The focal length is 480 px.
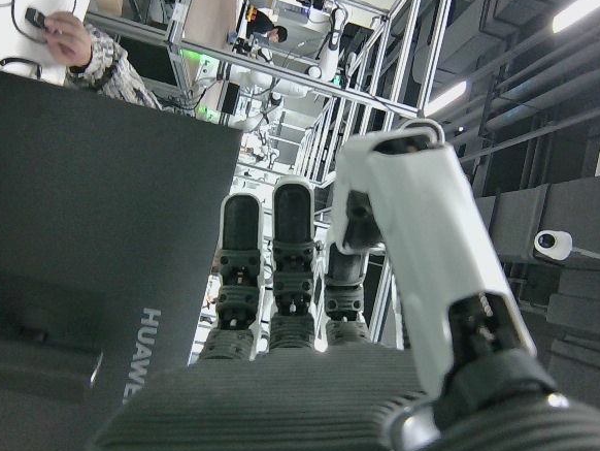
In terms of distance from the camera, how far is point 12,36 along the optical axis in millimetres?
791

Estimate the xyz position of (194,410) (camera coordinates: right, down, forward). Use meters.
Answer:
(-0.022, 0.038, 0.099)

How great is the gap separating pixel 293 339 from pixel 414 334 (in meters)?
0.085

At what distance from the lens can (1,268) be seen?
50.0 cm

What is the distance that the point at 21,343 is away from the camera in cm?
43.7

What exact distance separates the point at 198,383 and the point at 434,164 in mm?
82

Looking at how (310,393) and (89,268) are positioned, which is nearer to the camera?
(310,393)

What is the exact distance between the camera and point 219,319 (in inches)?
7.57

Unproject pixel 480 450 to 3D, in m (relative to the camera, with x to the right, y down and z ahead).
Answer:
(0.030, 0.037, 0.078)

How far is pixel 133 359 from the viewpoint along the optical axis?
51.3cm

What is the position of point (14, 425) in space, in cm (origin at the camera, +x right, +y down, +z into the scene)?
(-29.9, 21.0, 50.3)

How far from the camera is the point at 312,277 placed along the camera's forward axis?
20.7 cm

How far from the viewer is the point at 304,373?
0.114 m

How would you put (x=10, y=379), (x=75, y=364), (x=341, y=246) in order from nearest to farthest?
(x=341, y=246)
(x=75, y=364)
(x=10, y=379)

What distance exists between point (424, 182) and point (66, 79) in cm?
111.9

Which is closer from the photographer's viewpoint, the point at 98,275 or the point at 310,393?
the point at 310,393

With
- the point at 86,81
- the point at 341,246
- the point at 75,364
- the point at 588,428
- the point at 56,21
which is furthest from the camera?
the point at 86,81

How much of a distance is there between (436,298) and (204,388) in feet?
0.182

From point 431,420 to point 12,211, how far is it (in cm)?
52.4

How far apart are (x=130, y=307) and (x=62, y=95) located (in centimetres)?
23.5

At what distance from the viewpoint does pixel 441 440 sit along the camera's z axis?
0.082 m

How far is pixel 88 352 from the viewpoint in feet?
1.497

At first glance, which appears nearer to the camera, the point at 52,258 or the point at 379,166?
the point at 379,166
